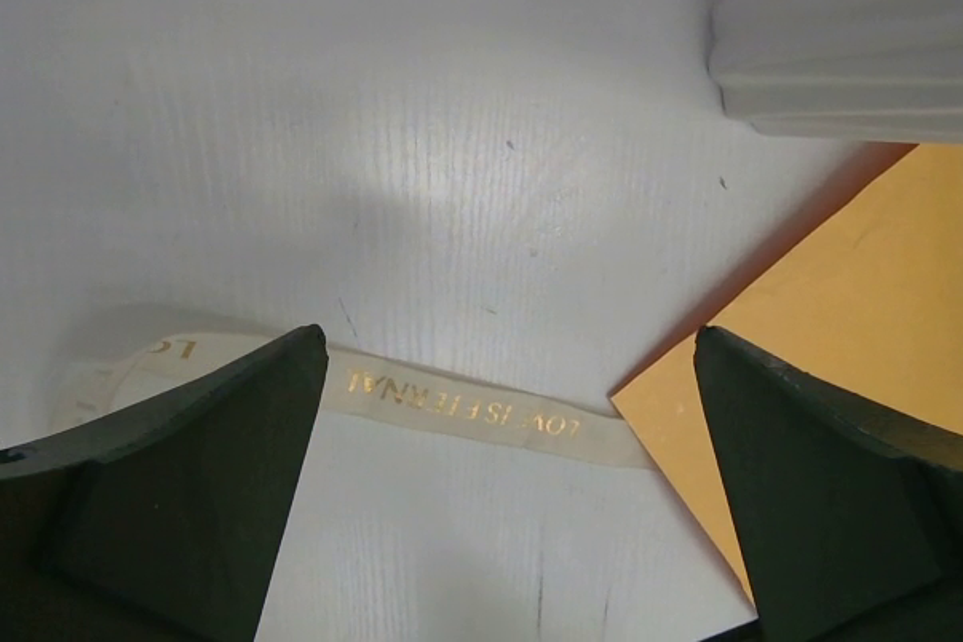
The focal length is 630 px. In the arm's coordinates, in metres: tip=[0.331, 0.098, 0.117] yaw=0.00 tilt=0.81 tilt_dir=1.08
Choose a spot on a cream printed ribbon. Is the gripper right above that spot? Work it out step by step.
Cream printed ribbon: at (374, 387)
Where the gripper would land: (395, 269)
Offset right in the picture ~ -0.010 m
Offset up in the picture ~ -0.046 m
Picture right, in the arm's axes = (cos(yaw), sin(yaw)) = (cos(0.00), sin(0.00)) = (1.000, 0.000)
Picture up, in the arm's axes = (-sin(yaw), cos(yaw)) = (0.000, 1.000)
Move = offset right * picture right + offset up * picture up = -0.010 * (1.000, 0.000) + (-0.046) * (0.000, 1.000) = (-0.010, -0.046) m
Goal = tip + move = (0.331, 0.098) + (-0.010, -0.046) = (0.321, 0.052) m
Length of the move = sqrt((-0.010)**2 + (-0.046)**2) = 0.047 m
Lined up (within 0.02 m)? 0.047 >= 0.02, so no
